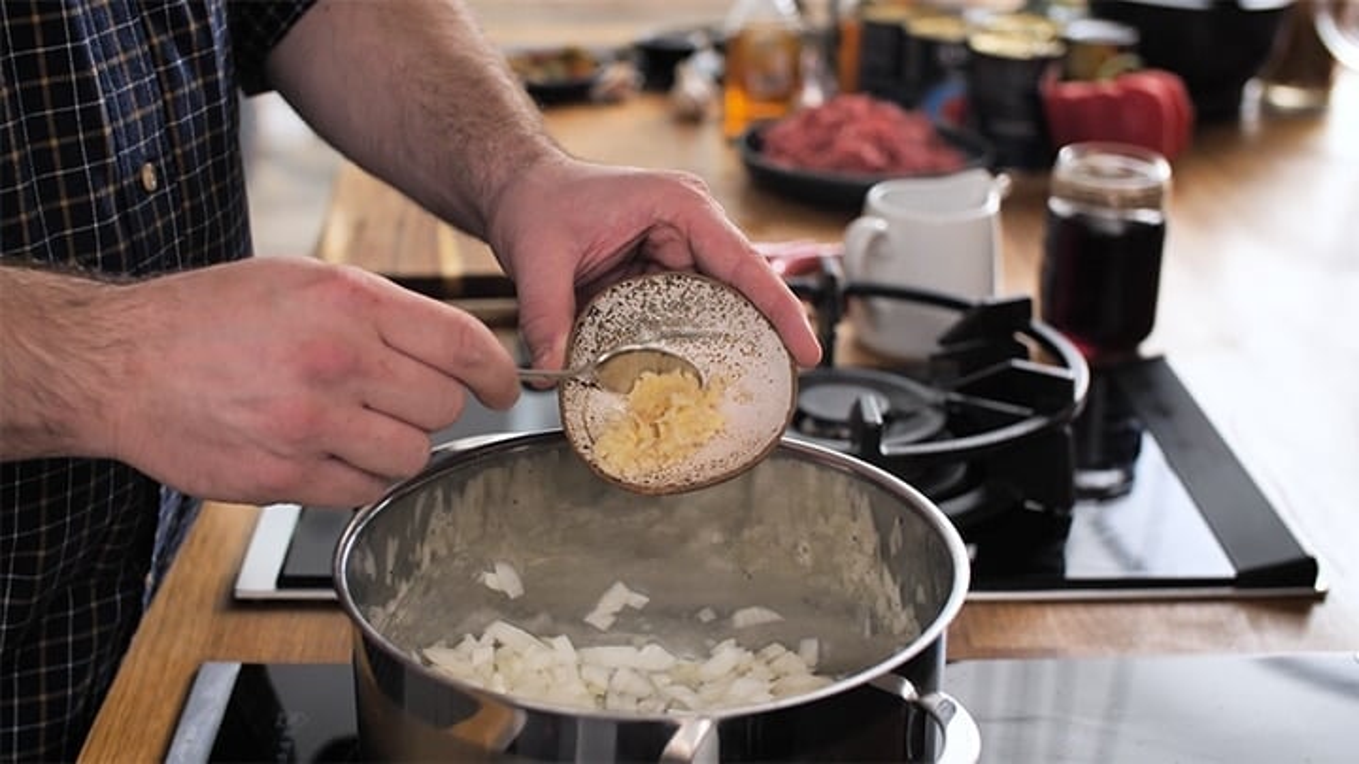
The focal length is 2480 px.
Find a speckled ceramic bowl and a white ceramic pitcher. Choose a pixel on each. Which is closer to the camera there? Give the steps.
Speckled ceramic bowl: pixel (716, 359), depth ~ 110.6 cm
White ceramic pitcher: pixel (923, 255), depth ~ 146.3 cm
Comparison: 110.6 < 146.3
Answer: speckled ceramic bowl
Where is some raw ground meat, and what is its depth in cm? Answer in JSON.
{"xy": [859, 140], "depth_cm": 175.7}
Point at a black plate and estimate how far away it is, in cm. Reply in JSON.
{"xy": [842, 182], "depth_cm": 170.4}
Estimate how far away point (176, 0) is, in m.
1.255
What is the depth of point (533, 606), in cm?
113.1
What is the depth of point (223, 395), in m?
1.003
